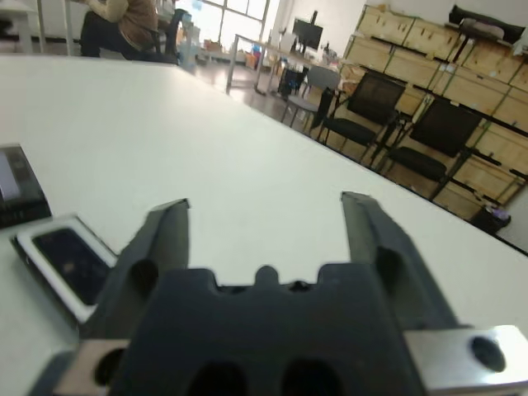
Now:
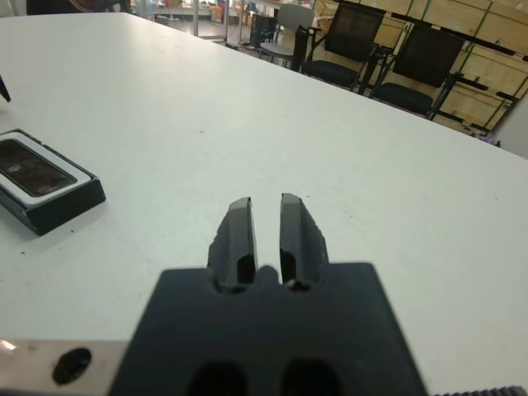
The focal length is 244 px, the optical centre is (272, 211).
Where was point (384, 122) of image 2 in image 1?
[407, 214]
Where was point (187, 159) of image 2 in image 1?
[224, 252]
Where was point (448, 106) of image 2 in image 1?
[461, 175]
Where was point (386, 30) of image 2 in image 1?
[406, 99]
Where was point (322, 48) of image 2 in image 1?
[344, 107]
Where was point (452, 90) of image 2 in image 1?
[466, 161]
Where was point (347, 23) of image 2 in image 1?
[371, 89]
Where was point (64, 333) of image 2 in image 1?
out of view
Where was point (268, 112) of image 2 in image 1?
[299, 196]
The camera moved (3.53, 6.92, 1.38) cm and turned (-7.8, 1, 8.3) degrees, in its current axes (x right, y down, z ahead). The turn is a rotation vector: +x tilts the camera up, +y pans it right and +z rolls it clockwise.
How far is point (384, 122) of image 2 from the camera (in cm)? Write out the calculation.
Same point in image 1: (407, 214)
Lens distortion: small
Without the rotation = (407, 214) rotated by (7.8, -1, -8.3) degrees = (400, 161)
Disparity in y = 161 - 122 = 39 px
Pixels from centre = 161 - 211 = -50 px
Depth = (focal length * move down - pixels from centre * move ahead) / disparity = (244 * 6.92 - (-50) * 1.38) / 39 = (1688.48 - (-69)) / 39 = 1757.48 / 39 = 45.1 cm
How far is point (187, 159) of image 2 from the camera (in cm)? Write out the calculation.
Same point in image 1: (224, 252)
Lens distortion: small
Without the rotation = (224, 252) rotated by (7.8, -1, -8.3) degrees = (224, 225)
Disparity in y = 225 - 159 = 66 px
Pixels from centre = 225 - 211 = 14 px
Depth = (focal length * move down - pixels from centre * move ahead) / disparity = (244 * 6.92 - 14 * 1.38) / 66 = (1688.48 - 19.32) / 66 = 1669.16 / 66 = 25.3 cm
